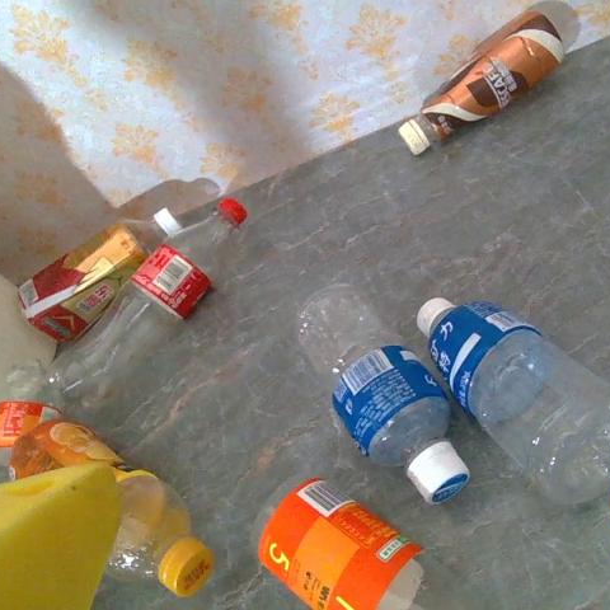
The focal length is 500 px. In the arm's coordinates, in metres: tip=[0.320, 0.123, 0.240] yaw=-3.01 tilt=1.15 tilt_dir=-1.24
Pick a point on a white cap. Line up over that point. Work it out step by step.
White cap: pixel (437, 470)
Going straight down, the gripper lands at: (539, 608)
Gap right in the image: about -0.036 m
Gap up in the image: about 0.064 m
Image right, in the arm's axes = (cos(yaw), sin(yaw)) = (cos(-3.01), sin(-3.01)) = (-0.991, -0.131)
Image up, in the arm's axes = (-sin(yaw), cos(yaw)) = (0.131, -0.991)
Move = gap right * image right + gap up * image up = -0.036 * (-0.991, -0.131) + 0.064 * (0.131, -0.991) = (0.044, -0.059) m
Target = tip + move = (0.320, 0.123) + (0.044, -0.059) = (0.364, 0.064) m
Length of the move = sqrt(0.044^2 + (-0.059)^2) = 0.074 m
Already lined up (within 0.02 m)? 0.074 >= 0.02, so no
